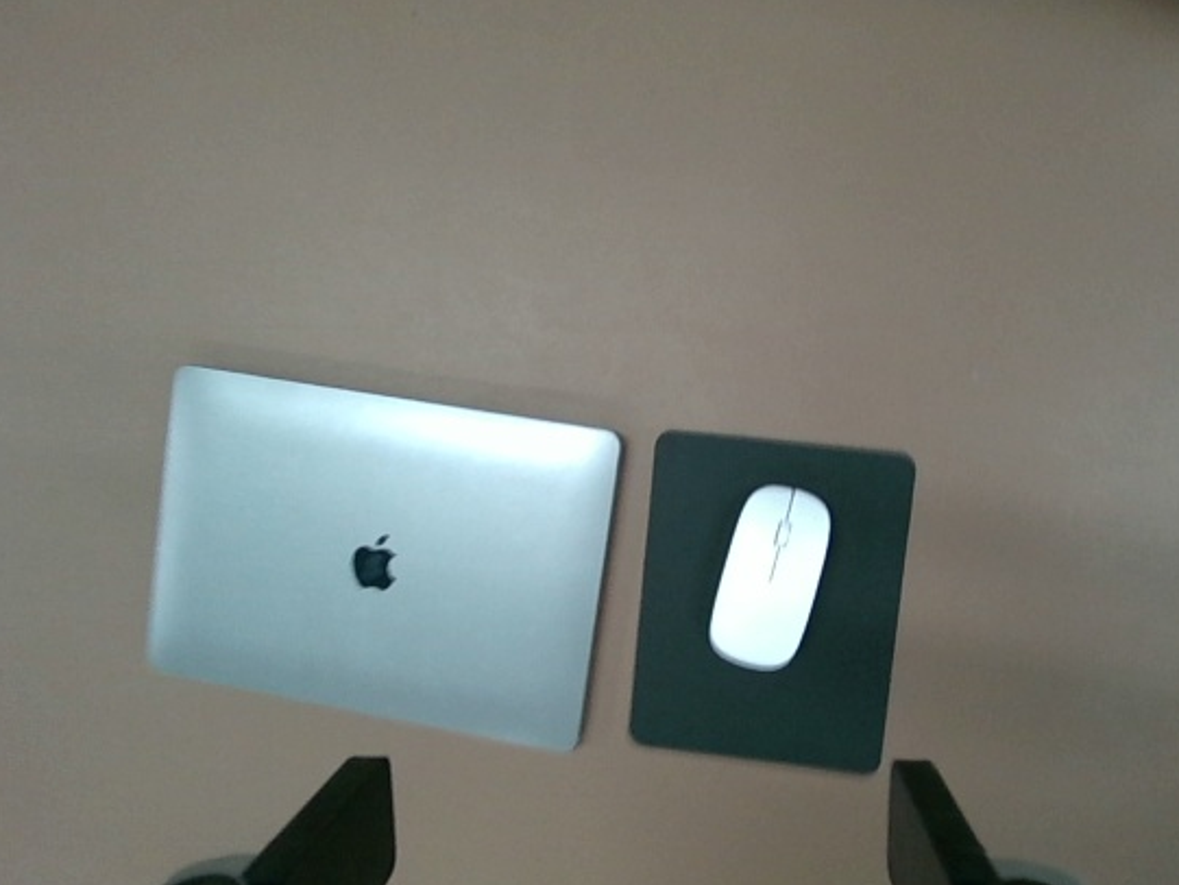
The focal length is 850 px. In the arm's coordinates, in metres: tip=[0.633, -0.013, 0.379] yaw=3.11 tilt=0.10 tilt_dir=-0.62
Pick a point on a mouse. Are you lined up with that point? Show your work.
Mouse: pixel (776, 556)
Going straight down, the gripper lands at: (728, 567)
Error right in the image ≈ 0.029 m
Error up in the image ≈ 0.006 m
Image right, in the arm's axes = (cos(yaw), sin(yaw)) = (cos(3.11), sin(3.11)) = (-1.000, 0.032)
Image up, in the arm's axes = (-sin(yaw), cos(yaw)) = (-0.032, -1.000)
Move = error right × image right + error up × image up = 0.029 × (-1.000, 0.032) + 0.006 × (-0.032, -1.000) = (-0.029, -0.005) m
New position = tip + move = (0.633, -0.013) + (-0.029, -0.005) = (0.604, -0.018) m
Distance to move = √((-0.029)² + (-0.005)²) = 0.029 m
Lined up (within 0.02 m)? 0.029 ≥ 0.02, so no
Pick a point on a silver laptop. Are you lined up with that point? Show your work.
Silver laptop: pixel (373, 552)
Going straight down, the gripper lands at: (728, 567)
Error right in the image ≈ -0.235 m
Error up in the image ≈ 0.010 m
Image right, in the arm's axes = (cos(yaw), sin(yaw)) = (cos(3.11), sin(3.11)) = (-1.000, 0.032)
Image up, in the arm's axes = (-sin(yaw), cos(yaw)) = (-0.032, -1.000)
Move = error right × image right + error up × image up = -0.235 × (-1.000, 0.032) + 0.010 × (-0.032, -1.000) = (0.235, -0.018) m
New position = tip + move = (0.633, -0.013) + (0.235, -0.018) = (0.868, -0.031) m
Distance to move = √(0.235² + (-0.018)²) = 0.236 m
Lined up (within 0.02 m)? 0.236 ≥ 0.02, so no
